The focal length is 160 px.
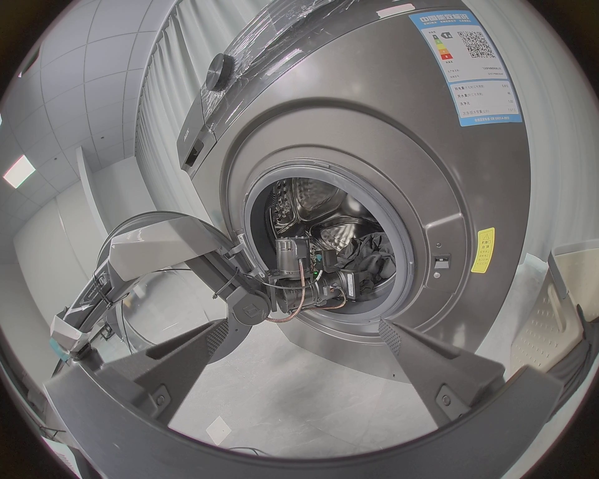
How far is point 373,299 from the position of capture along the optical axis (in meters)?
0.292

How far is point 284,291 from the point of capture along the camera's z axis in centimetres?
24.3

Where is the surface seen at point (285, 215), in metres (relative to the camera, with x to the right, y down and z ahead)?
(-0.055, -0.089, 0.612)

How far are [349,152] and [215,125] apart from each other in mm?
226

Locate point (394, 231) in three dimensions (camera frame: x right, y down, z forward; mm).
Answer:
(106, -8, 167)

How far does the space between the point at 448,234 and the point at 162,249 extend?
1.078ft

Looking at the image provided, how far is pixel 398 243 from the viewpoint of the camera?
0.171 meters

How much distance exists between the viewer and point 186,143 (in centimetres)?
28.7

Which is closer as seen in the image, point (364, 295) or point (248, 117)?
point (248, 117)

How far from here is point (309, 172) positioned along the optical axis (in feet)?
0.616

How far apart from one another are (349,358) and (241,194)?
1.691ft

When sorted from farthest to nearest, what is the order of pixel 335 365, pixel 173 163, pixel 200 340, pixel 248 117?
pixel 173 163, pixel 335 365, pixel 248 117, pixel 200 340

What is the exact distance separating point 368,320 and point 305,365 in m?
0.425

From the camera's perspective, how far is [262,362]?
585 mm

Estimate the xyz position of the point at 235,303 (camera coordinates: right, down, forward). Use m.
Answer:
(-0.092, 0.092, 0.212)

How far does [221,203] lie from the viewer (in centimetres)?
33.8

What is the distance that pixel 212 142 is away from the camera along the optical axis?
24.5 cm

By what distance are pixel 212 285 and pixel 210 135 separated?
0.837 feet

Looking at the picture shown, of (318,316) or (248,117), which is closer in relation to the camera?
(248,117)

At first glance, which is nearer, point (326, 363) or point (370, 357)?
point (370, 357)

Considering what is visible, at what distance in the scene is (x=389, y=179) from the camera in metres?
0.147

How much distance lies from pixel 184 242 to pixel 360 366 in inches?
21.55

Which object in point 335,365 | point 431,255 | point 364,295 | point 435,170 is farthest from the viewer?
point 335,365
